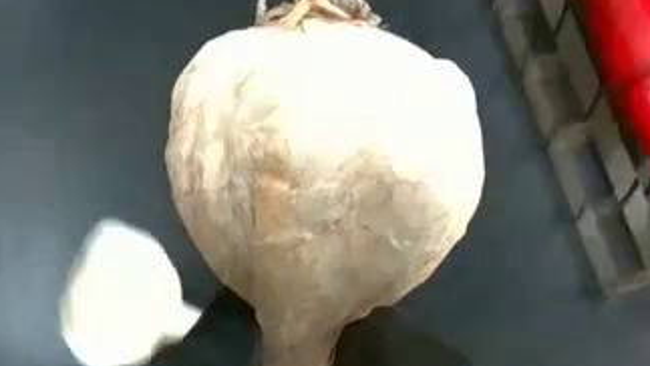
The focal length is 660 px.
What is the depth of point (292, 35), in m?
0.083
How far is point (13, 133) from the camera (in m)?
0.196
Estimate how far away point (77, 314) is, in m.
0.162
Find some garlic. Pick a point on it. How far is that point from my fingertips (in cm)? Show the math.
Where the fingertips would meet: pixel (307, 318), depth ≈ 10.9 cm
Garlic: pixel (325, 149), depth ≈ 7.6 cm
Forward = object depth − fingertip depth = 7.6 − 10.9 = -3.3 cm
Right of the fingertips ≈ -0.1 cm
Down from the fingertips ≈ -2.5 cm
Total distance = √(forward² + right² + down²) = √((-3.3)² + (-0.1)² + (-2.5)²) = 4.1 cm
